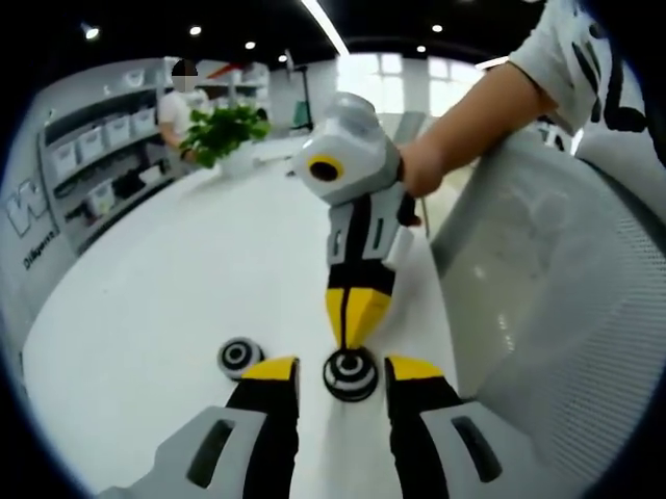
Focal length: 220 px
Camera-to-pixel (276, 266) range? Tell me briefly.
I'd say 28.5 centimeters.
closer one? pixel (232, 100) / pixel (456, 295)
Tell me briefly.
Looks like pixel (456, 295).
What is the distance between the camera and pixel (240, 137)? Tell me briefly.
About 64.8 centimeters.
